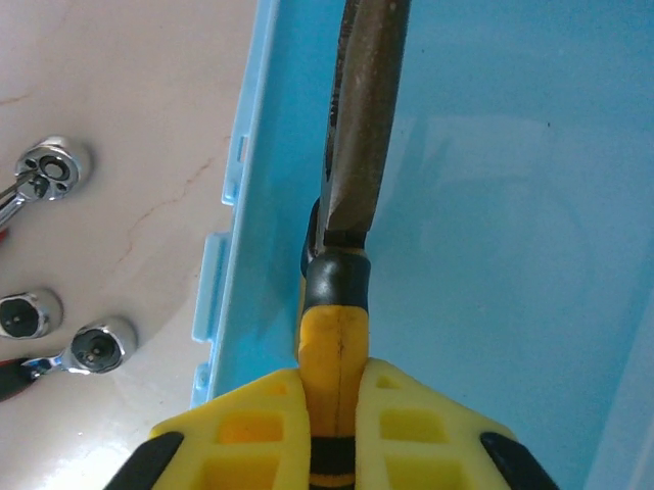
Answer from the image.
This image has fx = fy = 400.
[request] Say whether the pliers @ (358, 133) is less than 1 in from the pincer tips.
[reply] No.
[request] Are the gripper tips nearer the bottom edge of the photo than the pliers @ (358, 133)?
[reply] Yes.
